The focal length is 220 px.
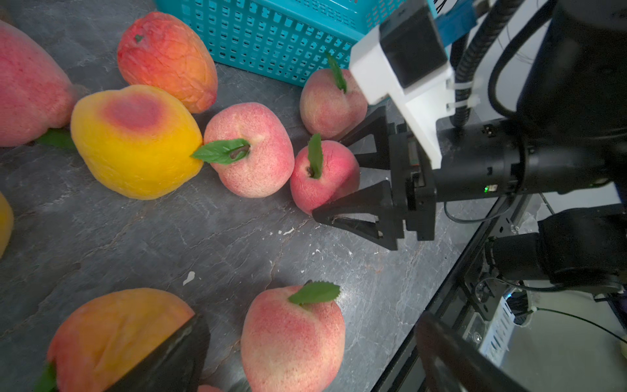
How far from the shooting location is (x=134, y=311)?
0.407 ft

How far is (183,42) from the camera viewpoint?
173mm

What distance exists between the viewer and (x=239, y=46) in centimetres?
23.0

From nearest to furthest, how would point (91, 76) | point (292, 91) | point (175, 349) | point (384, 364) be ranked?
point (175, 349) → point (91, 76) → point (384, 364) → point (292, 91)

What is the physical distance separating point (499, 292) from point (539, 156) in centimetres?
28.9

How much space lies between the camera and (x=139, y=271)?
175 mm

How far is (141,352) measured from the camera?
0.380 ft

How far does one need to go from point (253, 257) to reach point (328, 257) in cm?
8.3

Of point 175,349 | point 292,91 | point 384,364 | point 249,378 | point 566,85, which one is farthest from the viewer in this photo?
point 292,91

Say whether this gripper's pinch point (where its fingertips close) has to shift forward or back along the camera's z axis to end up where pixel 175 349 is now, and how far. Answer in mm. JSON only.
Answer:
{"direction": "back", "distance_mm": 23}

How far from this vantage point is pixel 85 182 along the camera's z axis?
0.177 m

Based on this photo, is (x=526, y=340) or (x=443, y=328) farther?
(x=526, y=340)

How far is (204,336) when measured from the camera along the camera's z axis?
0.301ft

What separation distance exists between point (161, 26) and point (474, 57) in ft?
0.697

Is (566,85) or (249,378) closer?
(566,85)

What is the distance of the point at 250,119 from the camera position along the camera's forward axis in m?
0.177

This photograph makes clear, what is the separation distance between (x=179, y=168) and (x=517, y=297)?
0.516 meters

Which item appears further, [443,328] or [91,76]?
[91,76]

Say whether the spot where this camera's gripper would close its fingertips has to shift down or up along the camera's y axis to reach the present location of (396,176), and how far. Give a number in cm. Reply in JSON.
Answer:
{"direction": "up", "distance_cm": 6.5}

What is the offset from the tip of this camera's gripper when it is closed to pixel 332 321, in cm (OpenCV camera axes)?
(1.5, 3.3, 6.3)

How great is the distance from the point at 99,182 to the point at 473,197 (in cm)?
30.4

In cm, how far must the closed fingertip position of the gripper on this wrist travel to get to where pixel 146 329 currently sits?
9.7

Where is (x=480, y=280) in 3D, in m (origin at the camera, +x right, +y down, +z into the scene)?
(0.251, 0.114, 0.325)

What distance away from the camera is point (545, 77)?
0.389 ft

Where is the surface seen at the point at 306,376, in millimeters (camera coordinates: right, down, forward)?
(-3, 104, 137)

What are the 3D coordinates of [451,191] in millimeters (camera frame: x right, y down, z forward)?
(109, -5, 171)

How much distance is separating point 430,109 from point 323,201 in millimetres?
108
